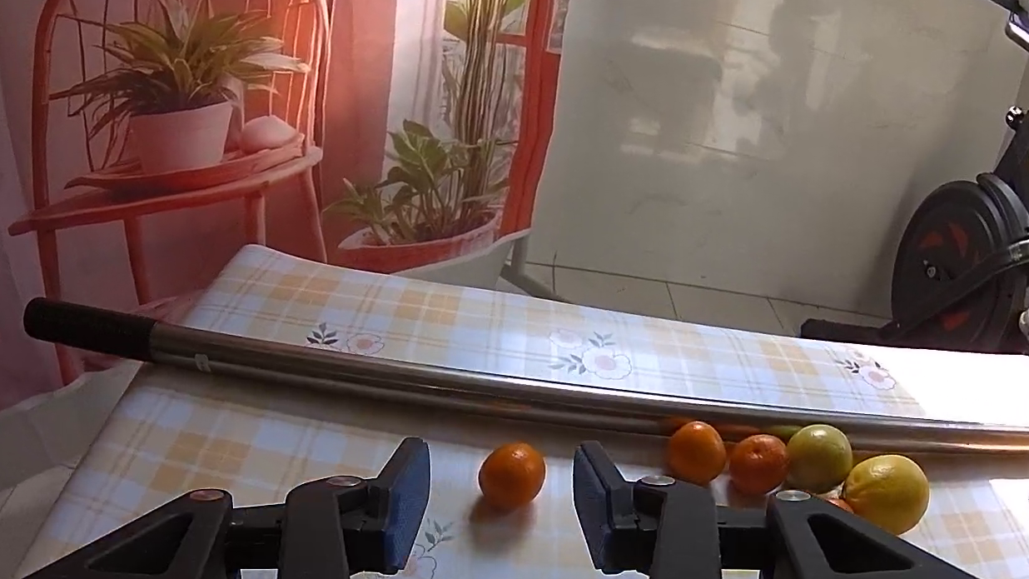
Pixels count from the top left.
**Question:** Picture this frame reflected across its horizontal center line. On which side of the yellow-green fruit seen at (886, 489), left or right, does the smaller orange seen at (511, 473) land?
Options: right | left
**Answer:** left

**Question:** To shove the yellow-green fruit seen at (886, 489) toward the middle of the image, which side of it do you press on, left or right?
Options: right | left
**Answer:** right

